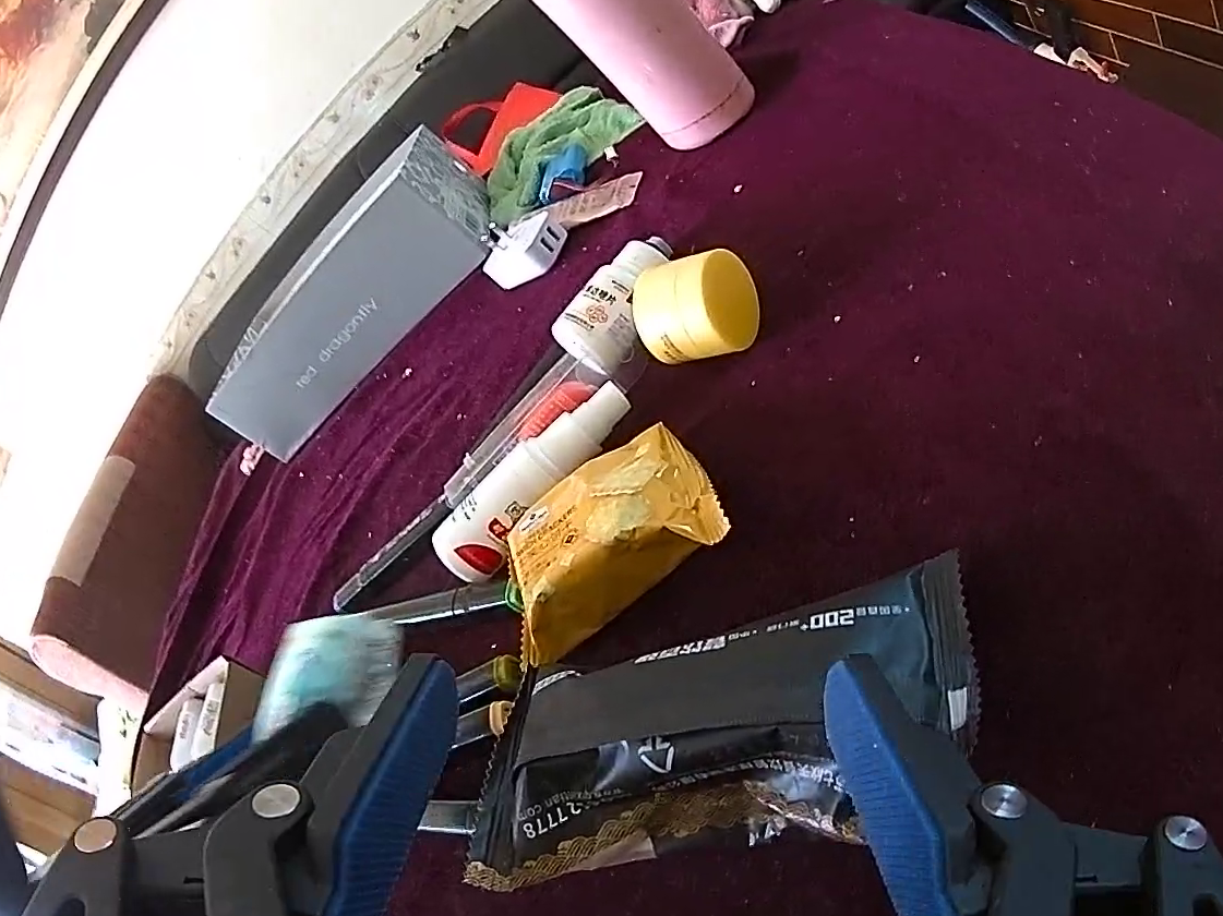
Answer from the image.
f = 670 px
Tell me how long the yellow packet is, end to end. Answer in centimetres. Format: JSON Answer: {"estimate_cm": 6.9}
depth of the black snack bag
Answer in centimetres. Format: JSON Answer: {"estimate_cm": 13.6}
